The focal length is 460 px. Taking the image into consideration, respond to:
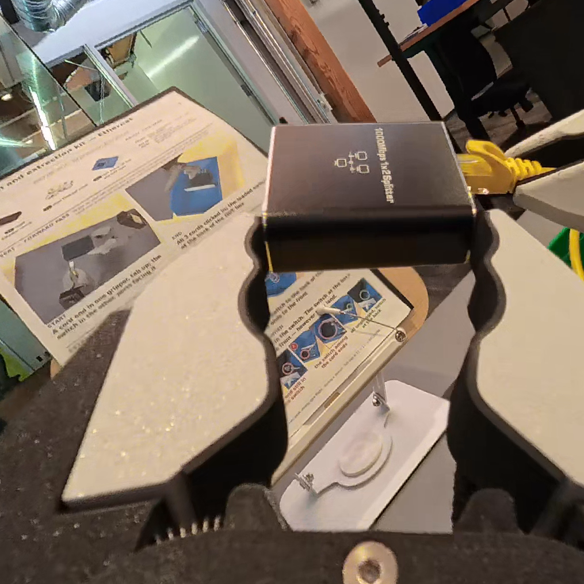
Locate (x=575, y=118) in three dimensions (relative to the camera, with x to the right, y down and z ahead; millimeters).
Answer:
(97, -60, 137)

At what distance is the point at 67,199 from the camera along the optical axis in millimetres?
533

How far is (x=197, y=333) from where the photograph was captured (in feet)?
0.296

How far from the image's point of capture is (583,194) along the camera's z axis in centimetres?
12.3

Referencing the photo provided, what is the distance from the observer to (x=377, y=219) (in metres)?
0.119

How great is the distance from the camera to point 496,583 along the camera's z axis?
49 mm

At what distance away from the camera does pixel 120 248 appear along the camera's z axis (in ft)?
1.651

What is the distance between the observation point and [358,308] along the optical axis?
1.668ft

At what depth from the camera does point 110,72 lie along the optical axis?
148.79 inches

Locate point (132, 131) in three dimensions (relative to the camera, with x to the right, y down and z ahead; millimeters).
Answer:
(-181, -198, 583)

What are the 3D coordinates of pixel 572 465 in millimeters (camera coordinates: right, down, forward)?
(39, 24, 60)

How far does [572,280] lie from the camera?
0.091 m
